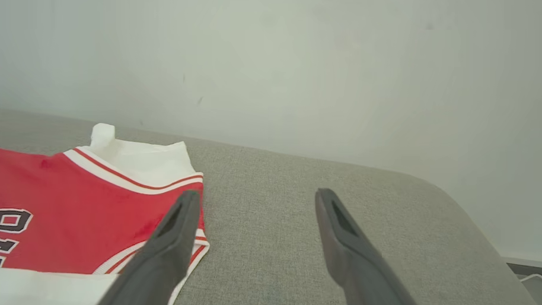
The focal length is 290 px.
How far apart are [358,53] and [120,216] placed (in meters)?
0.47

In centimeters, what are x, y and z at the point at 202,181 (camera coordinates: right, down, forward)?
(-7.8, 3.3, 33.2)

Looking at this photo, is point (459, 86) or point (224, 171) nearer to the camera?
point (224, 171)

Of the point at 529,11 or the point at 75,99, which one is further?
the point at 75,99

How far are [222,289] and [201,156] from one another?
7.85 inches

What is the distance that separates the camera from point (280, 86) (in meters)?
0.57

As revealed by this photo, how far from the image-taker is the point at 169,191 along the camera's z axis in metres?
0.29

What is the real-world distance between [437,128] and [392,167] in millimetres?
119

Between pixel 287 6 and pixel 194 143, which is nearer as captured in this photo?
pixel 194 143

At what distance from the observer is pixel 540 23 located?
0.50 metres

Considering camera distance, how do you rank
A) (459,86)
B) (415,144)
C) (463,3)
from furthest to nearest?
(415,144), (459,86), (463,3)

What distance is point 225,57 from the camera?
54.1cm

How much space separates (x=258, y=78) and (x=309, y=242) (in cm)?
36.4

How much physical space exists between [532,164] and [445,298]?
575 mm

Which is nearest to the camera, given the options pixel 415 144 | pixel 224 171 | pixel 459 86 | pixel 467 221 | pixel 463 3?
pixel 224 171

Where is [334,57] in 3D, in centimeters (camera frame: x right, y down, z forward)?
(11.4, -17.1, 53.9)

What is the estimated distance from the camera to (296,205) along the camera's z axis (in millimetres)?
327

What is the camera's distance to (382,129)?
0.60 metres

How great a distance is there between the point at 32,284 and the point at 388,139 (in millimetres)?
604

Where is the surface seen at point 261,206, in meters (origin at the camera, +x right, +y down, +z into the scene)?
(-0.011, 0.058, 0.312)

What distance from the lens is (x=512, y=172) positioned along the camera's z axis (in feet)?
2.13

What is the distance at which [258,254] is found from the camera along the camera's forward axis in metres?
0.25

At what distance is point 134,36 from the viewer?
524 millimetres
